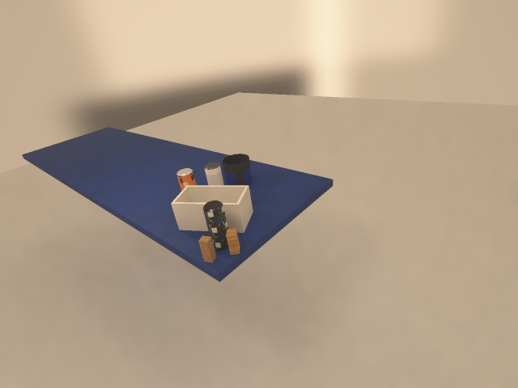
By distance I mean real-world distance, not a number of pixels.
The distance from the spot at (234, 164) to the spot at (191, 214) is 13.7 inches.
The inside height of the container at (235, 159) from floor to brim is 4.0 inches.
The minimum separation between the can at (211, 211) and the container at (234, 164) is 11.4 inches.
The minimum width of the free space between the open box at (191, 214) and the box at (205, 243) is 4.2 inches.
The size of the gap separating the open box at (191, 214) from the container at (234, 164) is 5.5 inches.
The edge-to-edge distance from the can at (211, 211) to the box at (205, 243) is 0.9 inches.
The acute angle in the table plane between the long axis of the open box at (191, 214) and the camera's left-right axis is 13°.
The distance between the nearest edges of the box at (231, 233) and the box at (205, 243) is 1.5 inches.
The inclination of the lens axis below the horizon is 29°.
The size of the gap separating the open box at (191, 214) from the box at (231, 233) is 2.5 inches.
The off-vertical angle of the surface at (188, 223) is 0°.
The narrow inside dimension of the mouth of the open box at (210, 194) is 3.8 inches.
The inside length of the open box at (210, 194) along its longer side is 7.7 inches.
